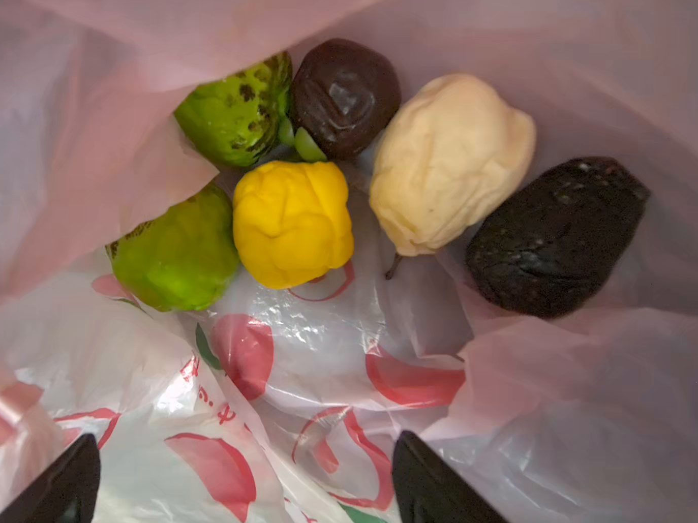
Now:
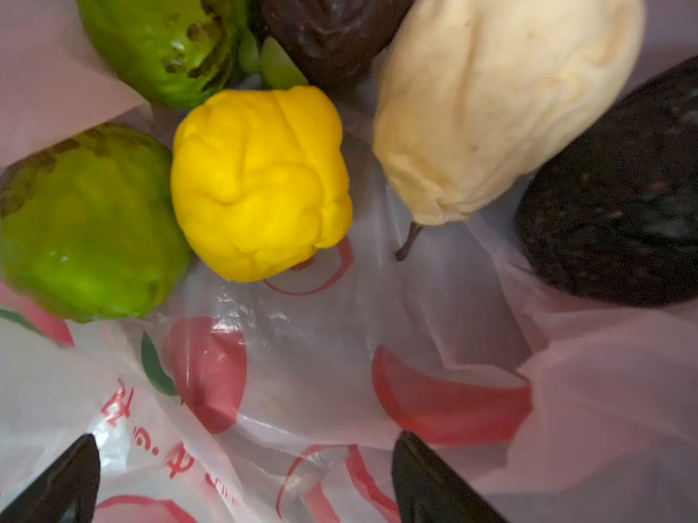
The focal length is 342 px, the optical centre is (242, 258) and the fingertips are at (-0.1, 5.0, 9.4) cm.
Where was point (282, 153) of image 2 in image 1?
[308, 207]
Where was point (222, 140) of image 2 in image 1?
[271, 197]
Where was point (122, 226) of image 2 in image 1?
[202, 248]
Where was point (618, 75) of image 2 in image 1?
[517, 173]
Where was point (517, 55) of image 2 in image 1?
[455, 158]
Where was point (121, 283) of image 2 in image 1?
[198, 284]
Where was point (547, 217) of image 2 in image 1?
[481, 255]
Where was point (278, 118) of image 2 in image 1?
[306, 185]
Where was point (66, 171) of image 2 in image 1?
[168, 211]
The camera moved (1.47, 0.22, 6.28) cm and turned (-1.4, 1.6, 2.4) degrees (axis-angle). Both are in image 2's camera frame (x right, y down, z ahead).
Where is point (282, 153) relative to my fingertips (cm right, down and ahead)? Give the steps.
In image 1: (308, 207)
Lens distortion: small
Without the rotation = (308, 207) rotated by (1.4, -1.6, -2.4) degrees = (296, 196)
Parallax in y = 196 - 153 = 43 px
Pixels from centre = 196 - 258 = -62 px
Depth = (focal length * move down - pixels from centre * move ahead) / parallax = (342 * 0.22 - (-62) * 6.28) / 43 = (75.24 - (-389.36)) / 43 = 464.6 / 43 = 10.8 cm
Right of the camera: about 1.3 cm
Down from the camera: about -3.1 cm
Offset = (right, down, depth) - fingertips = (1.3, -3.1, 10.8) - (-0.1, 5.0, 9.4) = (1.4, -8.1, 1.4) cm
Between the fingers? no
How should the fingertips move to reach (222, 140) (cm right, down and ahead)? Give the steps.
In image 1: (271, 197)
Lens distortion: small
Without the rotation = (271, 197) rotated by (1.4, -1.6, -2.4) degrees = (259, 187)
Parallax in y = 187 - 140 = 47 px
Pixels from centre = 187 - 258 = -71 px
Depth = (focal length * move down - pixels from centre * move ahead) / parallax = (342 * 0.22 - (-71) * 6.28) / 47 = (75.24 - (-445.88)) / 47 = 521.12 / 47 = 11.1 cm
Right of the camera: about -0.6 cm
Down from the camera: about -3.6 cm
Offset = (right, down, depth) - fingertips = (-0.6, -3.6, 11.1) - (-0.1, 5.0, 9.4) = (-0.5, -8.6, 1.7) cm
Between the fingers? no
